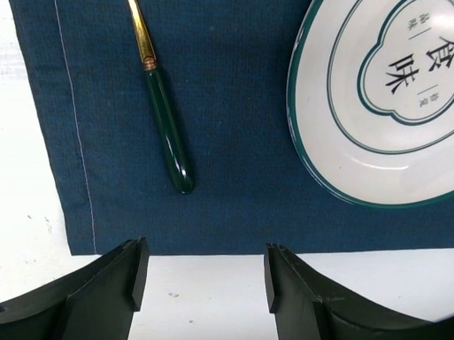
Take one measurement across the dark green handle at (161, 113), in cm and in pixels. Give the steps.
Actual size ≈ 8.1 cm
Endpoints: (148, 70), (187, 192)
Apparent size = √((187 − 148)² + (192 − 70)²) = 128 px
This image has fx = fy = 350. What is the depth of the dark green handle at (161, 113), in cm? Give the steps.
Depth = focal length × actual size ÷ apparent size = 350 × 8.1 ÷ 128 = 22.1 cm
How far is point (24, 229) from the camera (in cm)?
25.2
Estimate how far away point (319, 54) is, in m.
0.194
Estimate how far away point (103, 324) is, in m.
0.104
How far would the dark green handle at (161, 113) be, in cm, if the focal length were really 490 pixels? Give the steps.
Depth = focal length × actual size ÷ apparent size = 490 × 8.1 ÷ 128 = 31.0 cm
